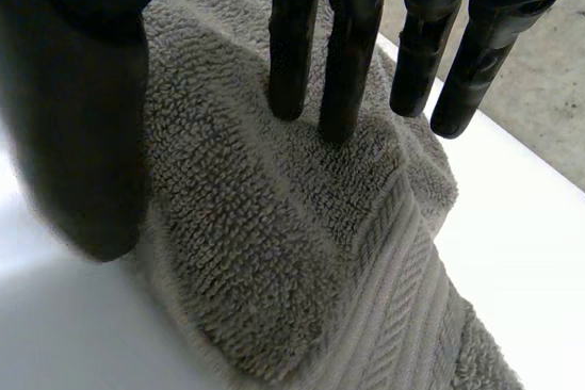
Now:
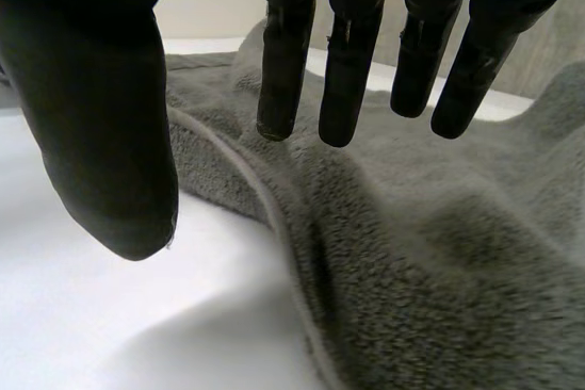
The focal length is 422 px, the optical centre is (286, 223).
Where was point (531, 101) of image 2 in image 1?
hidden
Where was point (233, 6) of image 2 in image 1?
out of view
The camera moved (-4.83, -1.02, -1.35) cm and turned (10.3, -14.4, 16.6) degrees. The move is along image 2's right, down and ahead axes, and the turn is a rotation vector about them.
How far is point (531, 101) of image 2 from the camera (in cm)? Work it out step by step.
Match in image 1: hidden, so can't triangulate
Depth by eye: about 63.1 cm
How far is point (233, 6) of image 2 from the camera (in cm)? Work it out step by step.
Match in image 1: out of view, so can't triangulate
Depth by eye: about 87.4 cm
